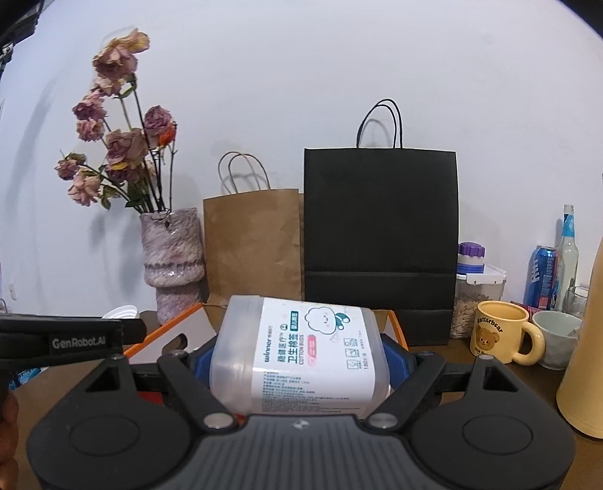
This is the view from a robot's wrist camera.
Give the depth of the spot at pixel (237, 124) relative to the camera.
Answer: 53.4 cm
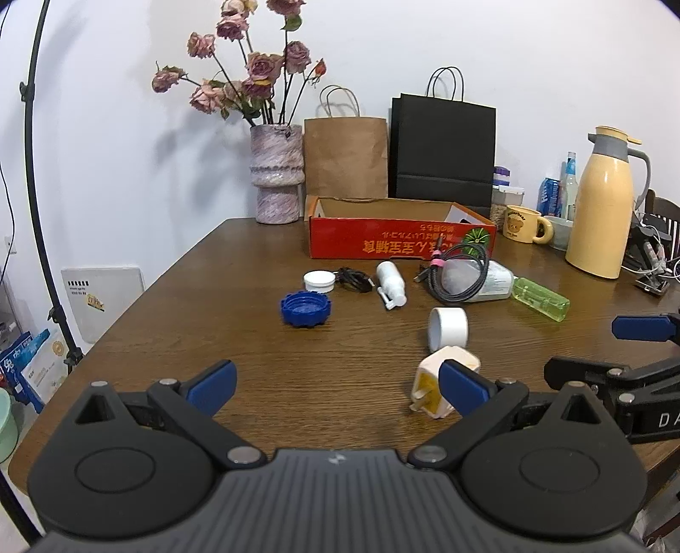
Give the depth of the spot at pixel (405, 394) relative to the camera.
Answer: 24.8 cm
